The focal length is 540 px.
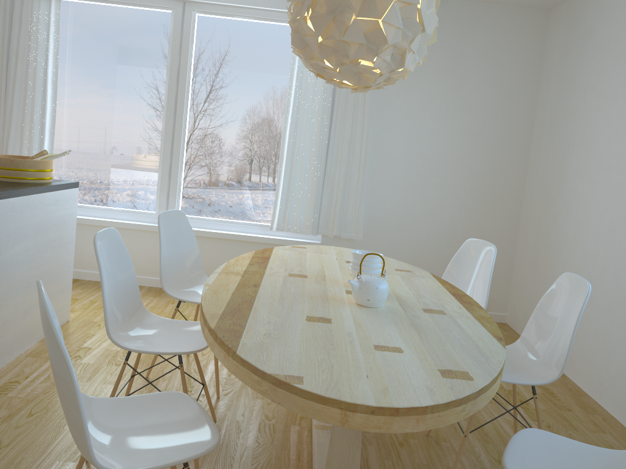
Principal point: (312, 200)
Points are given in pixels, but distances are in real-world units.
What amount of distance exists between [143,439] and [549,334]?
1785 mm

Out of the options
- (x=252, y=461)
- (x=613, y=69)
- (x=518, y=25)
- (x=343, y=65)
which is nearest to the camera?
(x=343, y=65)

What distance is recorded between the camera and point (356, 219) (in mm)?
4591

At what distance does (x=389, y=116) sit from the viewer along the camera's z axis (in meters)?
4.60

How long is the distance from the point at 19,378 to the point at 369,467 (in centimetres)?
182

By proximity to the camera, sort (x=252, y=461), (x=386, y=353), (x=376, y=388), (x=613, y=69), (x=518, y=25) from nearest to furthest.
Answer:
(x=376, y=388) < (x=386, y=353) < (x=252, y=461) < (x=613, y=69) < (x=518, y=25)

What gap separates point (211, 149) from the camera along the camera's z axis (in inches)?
185

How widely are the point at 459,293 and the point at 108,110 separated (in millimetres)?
3469

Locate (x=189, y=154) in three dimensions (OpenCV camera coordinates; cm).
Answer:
(-107, -40, 471)

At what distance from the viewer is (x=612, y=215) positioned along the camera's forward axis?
3311mm

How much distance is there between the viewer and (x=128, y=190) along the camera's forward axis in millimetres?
4736

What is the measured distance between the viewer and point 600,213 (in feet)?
11.3

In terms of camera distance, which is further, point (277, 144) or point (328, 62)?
point (277, 144)

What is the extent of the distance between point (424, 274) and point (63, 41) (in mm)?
3671

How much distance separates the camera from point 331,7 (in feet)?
6.67

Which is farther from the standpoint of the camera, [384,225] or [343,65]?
[384,225]

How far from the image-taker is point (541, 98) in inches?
178

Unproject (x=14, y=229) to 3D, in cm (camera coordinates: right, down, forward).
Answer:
(-157, 15, 286)

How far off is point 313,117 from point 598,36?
7.08 feet

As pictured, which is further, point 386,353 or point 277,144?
point 277,144

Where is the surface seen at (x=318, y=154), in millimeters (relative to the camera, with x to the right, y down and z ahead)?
(43, -380, 4507)

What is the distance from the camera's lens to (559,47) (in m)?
4.29

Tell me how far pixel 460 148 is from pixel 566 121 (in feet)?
2.88
